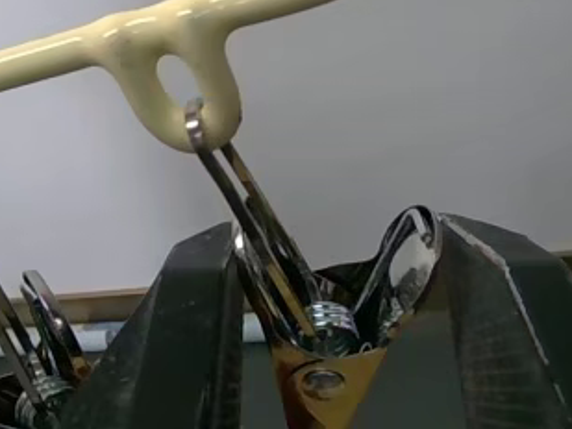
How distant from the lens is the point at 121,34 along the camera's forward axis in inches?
4.47

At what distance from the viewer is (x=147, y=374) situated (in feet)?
0.227

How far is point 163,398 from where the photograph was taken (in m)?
0.066

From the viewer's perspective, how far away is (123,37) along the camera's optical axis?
11.3cm

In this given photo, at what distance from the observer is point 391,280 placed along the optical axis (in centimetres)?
11.4

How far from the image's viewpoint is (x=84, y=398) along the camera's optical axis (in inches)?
2.79

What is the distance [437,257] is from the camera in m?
0.104

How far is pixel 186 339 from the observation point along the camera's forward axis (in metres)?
0.073

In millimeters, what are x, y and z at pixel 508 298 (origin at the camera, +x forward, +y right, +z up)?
(79, 24, -9)

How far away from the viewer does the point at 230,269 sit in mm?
86
